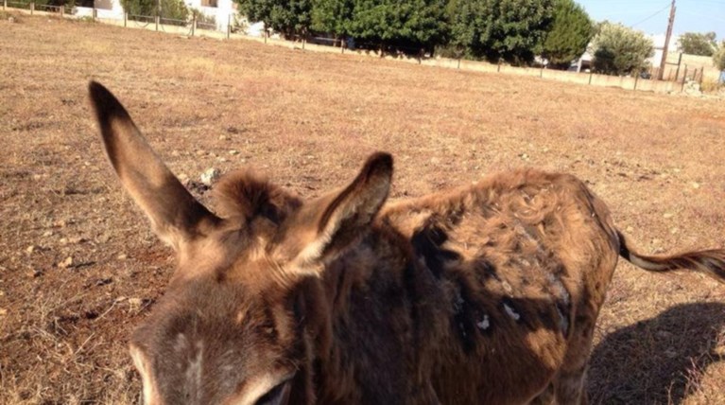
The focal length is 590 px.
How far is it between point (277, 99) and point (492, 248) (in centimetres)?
1362

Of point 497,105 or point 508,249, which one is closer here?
point 508,249

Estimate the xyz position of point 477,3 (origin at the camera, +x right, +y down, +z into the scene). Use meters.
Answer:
(10.29, -17.75, 52.53)

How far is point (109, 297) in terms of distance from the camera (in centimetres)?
493

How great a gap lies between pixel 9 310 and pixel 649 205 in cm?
852

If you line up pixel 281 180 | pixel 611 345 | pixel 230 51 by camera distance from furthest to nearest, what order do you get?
pixel 230 51
pixel 281 180
pixel 611 345

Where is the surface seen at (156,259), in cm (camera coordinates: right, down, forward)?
(-200, 56, 572)

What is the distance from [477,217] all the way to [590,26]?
59.5 metres

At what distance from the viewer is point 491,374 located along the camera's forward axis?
2.97 meters

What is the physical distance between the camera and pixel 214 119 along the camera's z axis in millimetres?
12578

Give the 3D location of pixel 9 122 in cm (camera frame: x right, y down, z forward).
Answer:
(-606, -137, 1012)

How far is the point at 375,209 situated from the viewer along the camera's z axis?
70.4 inches

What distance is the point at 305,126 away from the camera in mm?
12953

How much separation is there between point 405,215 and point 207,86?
50.5 ft

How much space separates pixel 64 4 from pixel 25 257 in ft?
227

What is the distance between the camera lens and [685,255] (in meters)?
4.29

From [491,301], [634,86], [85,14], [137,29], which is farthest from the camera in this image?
[85,14]

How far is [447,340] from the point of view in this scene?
2758 millimetres

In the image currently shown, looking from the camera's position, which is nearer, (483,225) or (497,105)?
(483,225)

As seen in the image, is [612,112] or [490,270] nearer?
[490,270]

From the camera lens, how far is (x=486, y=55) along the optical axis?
5462cm

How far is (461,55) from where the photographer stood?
185 feet

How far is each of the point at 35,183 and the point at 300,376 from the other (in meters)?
6.67
